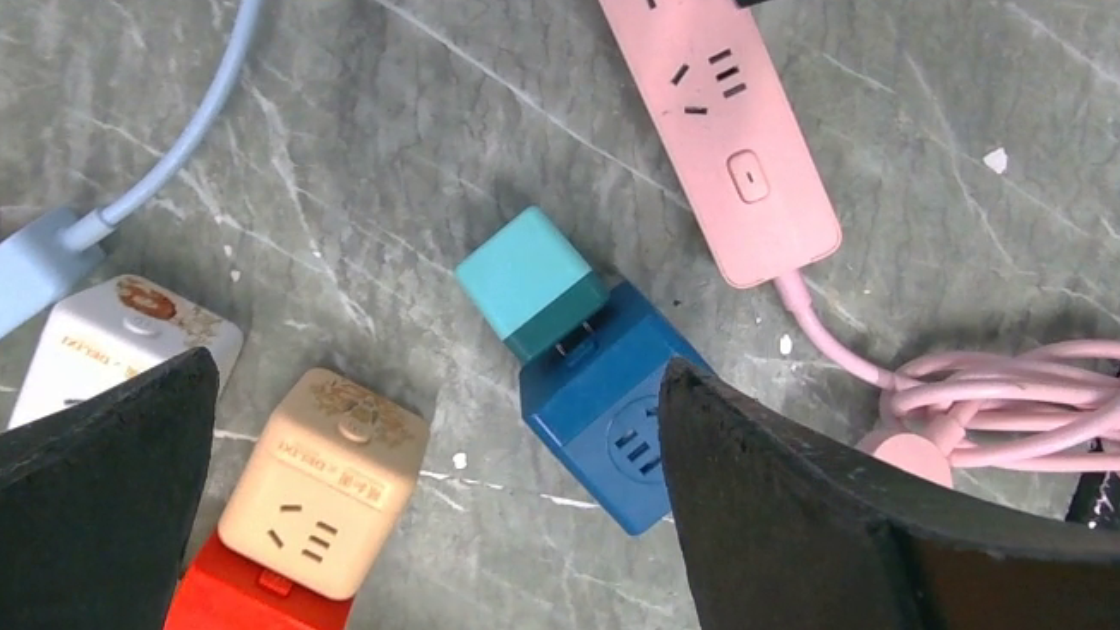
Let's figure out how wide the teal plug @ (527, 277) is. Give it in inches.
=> That'd be about 1.6 inches.
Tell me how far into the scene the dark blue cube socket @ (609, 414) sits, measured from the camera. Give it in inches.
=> Around 9.6 inches.
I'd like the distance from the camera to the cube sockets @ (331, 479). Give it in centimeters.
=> About 25.6 centimeters from the camera.
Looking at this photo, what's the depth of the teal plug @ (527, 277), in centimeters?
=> Depth: 26.5 centimeters.
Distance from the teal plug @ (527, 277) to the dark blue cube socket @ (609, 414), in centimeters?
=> Somewhere around 5.6 centimeters.
